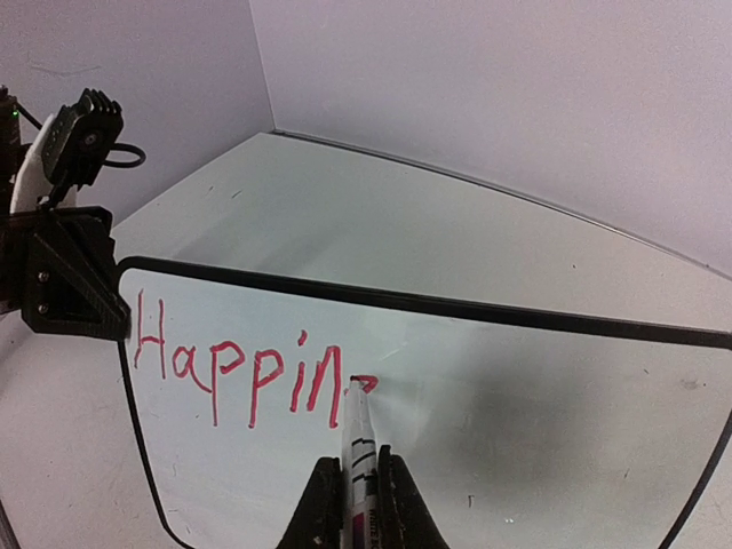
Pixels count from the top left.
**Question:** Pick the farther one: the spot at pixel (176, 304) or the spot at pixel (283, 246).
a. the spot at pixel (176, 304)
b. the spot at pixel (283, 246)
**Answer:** b

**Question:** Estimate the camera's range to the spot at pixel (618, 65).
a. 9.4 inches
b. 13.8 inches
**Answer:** b

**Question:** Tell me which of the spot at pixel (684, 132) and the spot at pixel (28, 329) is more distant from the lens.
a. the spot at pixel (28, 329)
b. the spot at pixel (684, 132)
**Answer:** a

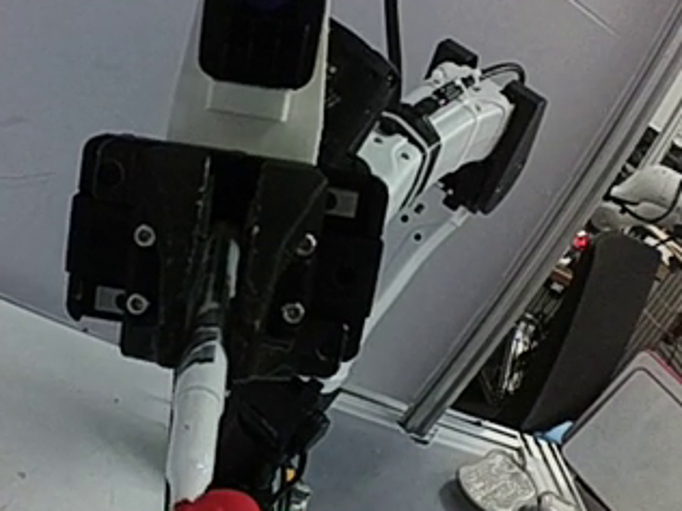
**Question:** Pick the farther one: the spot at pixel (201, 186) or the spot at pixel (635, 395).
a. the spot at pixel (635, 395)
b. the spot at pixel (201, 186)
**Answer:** a

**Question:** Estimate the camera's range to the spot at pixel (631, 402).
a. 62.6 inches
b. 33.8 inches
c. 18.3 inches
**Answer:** a

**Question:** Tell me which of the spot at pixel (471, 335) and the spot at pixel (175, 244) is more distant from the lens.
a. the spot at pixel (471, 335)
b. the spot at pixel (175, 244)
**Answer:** a

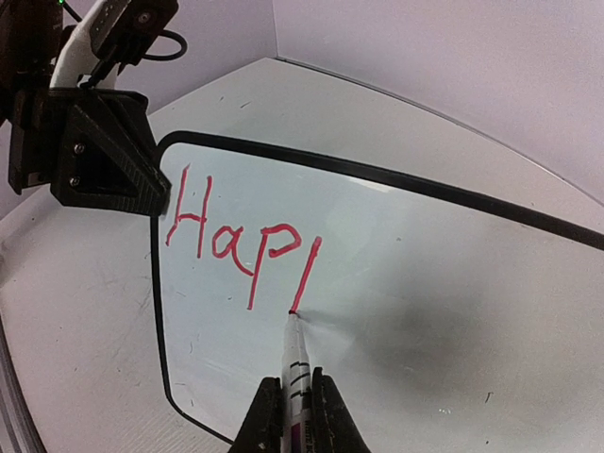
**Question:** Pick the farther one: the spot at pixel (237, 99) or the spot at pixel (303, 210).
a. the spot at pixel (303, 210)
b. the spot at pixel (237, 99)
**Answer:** b

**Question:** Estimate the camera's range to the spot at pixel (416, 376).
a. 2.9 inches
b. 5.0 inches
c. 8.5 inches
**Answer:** b

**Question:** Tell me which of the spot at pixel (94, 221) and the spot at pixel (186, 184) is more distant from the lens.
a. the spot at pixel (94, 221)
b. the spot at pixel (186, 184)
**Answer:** a

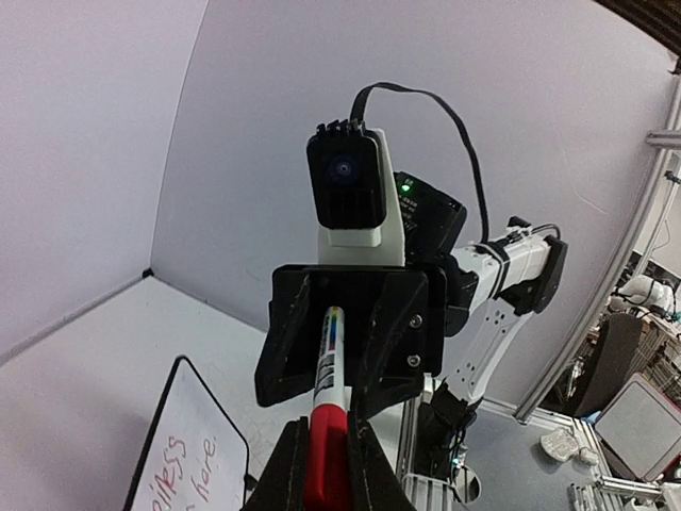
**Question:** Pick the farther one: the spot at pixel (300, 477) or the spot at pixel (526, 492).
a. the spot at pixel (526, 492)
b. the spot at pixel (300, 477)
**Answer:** a

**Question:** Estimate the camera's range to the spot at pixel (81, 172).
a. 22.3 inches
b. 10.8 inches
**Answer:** a

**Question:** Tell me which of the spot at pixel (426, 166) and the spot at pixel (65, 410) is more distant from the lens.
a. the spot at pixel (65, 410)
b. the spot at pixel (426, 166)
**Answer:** b

